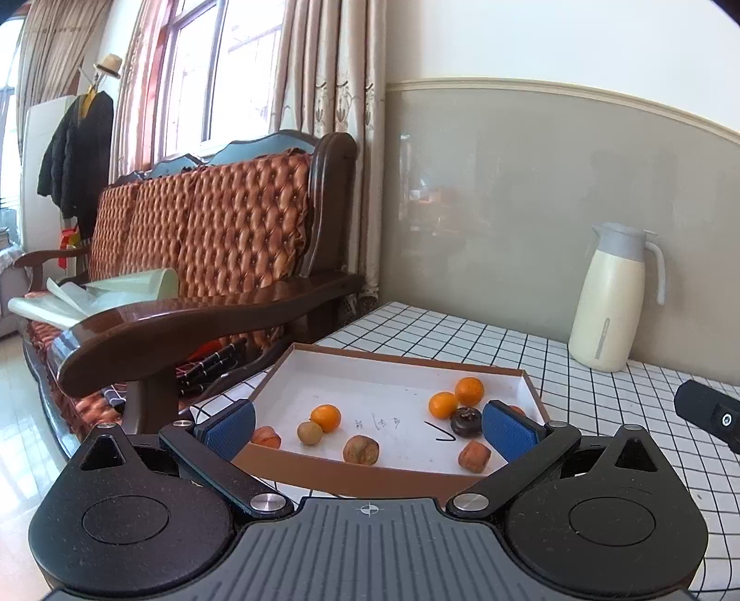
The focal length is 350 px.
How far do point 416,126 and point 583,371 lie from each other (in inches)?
25.46

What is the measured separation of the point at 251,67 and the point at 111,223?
95.1 centimetres

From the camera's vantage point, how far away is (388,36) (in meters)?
0.693

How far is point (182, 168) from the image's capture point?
1.005 m

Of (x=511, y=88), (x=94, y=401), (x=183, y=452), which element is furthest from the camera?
(x=511, y=88)

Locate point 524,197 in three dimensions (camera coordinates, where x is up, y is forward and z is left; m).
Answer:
(0.262, 0.657, -0.330)

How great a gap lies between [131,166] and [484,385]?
190.4 centimetres

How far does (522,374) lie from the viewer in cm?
44.2

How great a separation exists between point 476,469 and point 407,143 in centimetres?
71.9

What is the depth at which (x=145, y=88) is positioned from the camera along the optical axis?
126.7 centimetres

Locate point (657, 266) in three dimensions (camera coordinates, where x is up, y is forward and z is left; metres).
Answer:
(0.096, 0.459, -0.520)

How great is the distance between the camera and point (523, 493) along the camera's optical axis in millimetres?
64

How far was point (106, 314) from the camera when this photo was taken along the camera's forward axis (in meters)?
0.366

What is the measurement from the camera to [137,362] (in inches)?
13.95

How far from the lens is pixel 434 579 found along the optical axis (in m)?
0.041

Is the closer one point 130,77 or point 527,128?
point 527,128

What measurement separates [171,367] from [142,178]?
126.6 centimetres

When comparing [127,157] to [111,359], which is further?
[127,157]

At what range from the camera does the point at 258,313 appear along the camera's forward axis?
0.540 meters

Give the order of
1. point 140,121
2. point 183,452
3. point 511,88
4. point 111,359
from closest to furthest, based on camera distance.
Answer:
1. point 183,452
2. point 111,359
3. point 511,88
4. point 140,121

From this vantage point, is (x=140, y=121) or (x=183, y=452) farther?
(x=140, y=121)

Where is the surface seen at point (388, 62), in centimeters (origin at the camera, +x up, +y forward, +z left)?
(66.9, 71.9, -4.8)

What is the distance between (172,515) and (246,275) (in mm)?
784
